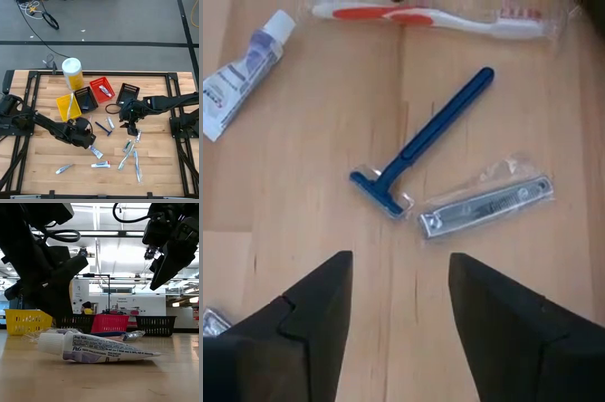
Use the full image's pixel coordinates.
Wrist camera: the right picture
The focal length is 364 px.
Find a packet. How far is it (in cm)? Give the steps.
Position in the image: (486, 206)
Opposite edges: (418, 222), (542, 174)
Apparent span = sqrt((542 - 418)^2 + (222 - 174)^2) = 133 px
Actual span: about 8.1 cm
Depth = focal length * actual span / apparent span = 364 * 8.1 / 133 = 22.2 cm
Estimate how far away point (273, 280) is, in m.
0.22
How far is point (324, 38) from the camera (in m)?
0.26
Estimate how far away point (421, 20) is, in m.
0.25
